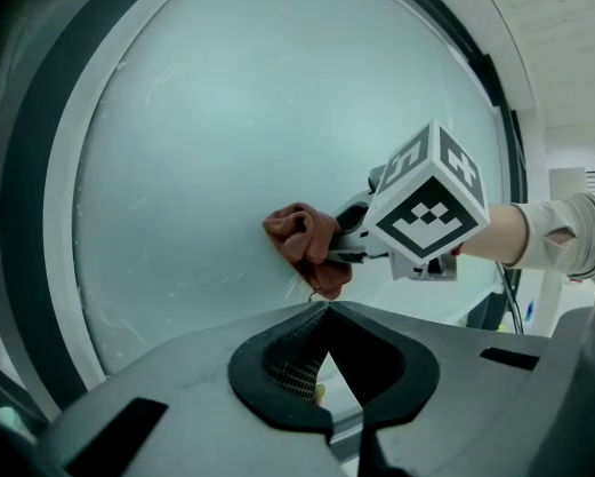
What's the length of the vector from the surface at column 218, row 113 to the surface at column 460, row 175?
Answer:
Around 264mm
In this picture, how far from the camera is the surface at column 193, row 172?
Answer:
Around 190mm
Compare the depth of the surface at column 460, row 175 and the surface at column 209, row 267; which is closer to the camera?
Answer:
The surface at column 460, row 175
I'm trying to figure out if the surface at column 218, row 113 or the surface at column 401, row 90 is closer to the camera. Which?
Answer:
The surface at column 218, row 113
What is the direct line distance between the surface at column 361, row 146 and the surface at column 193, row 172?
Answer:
Around 256mm
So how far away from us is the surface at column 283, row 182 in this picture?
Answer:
Around 226mm
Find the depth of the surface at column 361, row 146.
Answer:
Around 252mm
